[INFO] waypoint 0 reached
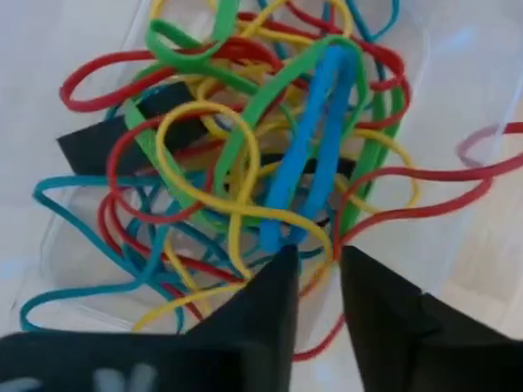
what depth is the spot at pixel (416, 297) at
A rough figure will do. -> 3 inches
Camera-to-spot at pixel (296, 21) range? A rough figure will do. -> 6 inches
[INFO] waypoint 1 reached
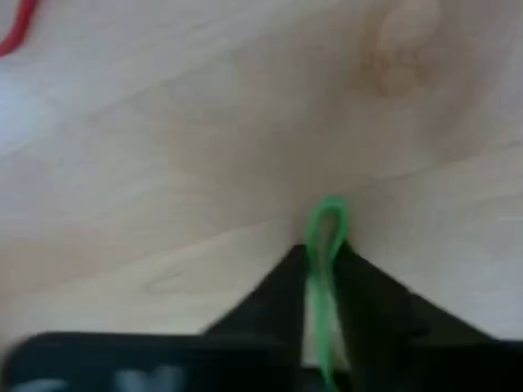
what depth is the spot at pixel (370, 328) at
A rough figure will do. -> 3 inches
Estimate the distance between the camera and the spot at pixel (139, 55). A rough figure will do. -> 4 inches
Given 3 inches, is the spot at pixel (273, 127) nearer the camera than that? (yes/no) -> No
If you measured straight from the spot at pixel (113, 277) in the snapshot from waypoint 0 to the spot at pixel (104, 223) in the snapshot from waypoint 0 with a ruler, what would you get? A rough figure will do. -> 1 inch
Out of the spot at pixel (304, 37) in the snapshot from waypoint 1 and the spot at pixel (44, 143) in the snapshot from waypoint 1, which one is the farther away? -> The spot at pixel (44, 143) in the snapshot from waypoint 1
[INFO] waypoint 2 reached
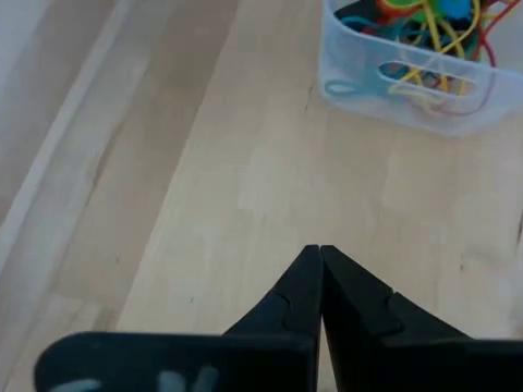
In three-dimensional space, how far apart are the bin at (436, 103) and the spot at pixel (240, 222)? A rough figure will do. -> 6 inches
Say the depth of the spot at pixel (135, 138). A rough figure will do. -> 10 inches
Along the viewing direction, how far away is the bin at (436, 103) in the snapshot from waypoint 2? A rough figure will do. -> 9 inches
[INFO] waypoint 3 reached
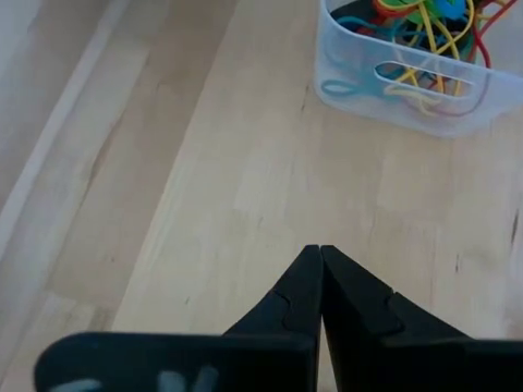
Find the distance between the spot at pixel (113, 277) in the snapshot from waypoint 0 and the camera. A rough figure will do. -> 6 inches
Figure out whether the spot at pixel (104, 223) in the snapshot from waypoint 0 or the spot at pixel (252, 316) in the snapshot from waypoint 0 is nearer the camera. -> The spot at pixel (252, 316) in the snapshot from waypoint 0
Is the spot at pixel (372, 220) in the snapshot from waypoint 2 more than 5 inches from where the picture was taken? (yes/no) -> Yes
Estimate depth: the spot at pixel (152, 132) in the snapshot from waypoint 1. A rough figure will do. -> 4 inches
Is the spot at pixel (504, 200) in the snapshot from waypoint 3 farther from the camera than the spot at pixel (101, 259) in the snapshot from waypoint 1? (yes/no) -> Yes
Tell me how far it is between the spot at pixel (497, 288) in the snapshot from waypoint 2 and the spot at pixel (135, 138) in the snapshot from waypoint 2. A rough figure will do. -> 10 inches
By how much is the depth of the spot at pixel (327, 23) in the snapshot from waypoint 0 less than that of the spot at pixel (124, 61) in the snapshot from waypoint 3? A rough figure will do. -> 5 inches
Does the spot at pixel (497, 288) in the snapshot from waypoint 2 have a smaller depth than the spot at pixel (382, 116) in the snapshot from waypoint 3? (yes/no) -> Yes
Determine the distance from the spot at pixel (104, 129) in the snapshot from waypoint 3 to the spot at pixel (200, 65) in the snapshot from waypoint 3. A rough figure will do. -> 3 inches
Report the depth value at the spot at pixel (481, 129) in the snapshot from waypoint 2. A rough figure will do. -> 10 inches
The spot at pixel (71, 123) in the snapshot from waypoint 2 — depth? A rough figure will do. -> 10 inches
